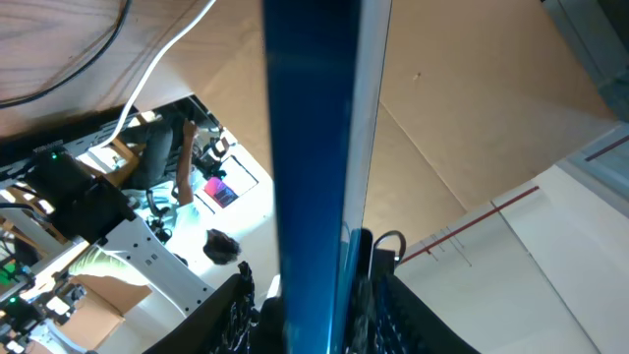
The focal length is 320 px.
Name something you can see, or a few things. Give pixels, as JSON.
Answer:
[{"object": "blue slab", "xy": [314, 147]}]

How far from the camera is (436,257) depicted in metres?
3.41

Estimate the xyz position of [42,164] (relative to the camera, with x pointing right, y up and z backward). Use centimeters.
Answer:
(-37.4, 1.8, -43.1)

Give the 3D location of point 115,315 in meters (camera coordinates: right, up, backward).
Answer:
(-1.834, -1.251, -2.880)

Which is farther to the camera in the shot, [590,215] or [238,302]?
[590,215]

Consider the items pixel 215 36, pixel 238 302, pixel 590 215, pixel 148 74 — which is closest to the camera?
pixel 238 302

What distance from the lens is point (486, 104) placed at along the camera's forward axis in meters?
0.81

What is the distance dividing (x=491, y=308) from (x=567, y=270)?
647 mm

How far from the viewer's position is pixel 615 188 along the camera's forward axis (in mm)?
2182

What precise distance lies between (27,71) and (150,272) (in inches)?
11.06

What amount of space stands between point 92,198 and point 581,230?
9.554 ft

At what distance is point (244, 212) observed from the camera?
11.146 feet

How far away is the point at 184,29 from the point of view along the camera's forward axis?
472mm

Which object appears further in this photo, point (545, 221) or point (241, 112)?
point (545, 221)

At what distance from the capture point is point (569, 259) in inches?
92.10

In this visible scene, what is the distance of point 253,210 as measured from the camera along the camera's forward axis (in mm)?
3407

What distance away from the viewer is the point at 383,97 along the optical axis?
0.87 metres

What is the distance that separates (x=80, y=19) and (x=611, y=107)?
3.485 feet
